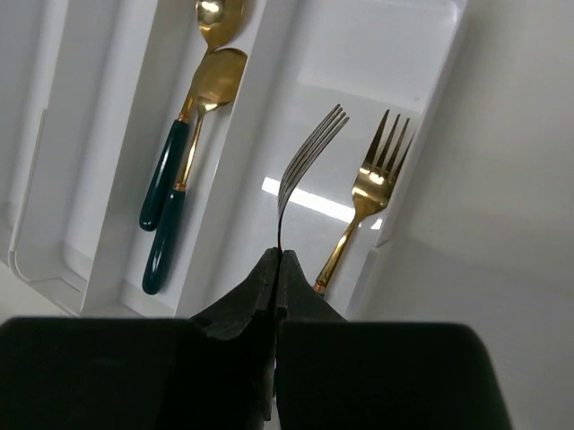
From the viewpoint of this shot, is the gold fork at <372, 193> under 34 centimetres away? Yes.
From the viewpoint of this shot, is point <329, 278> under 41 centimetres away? Yes.
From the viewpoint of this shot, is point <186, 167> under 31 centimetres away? Yes.
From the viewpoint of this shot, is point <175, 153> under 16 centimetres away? No.
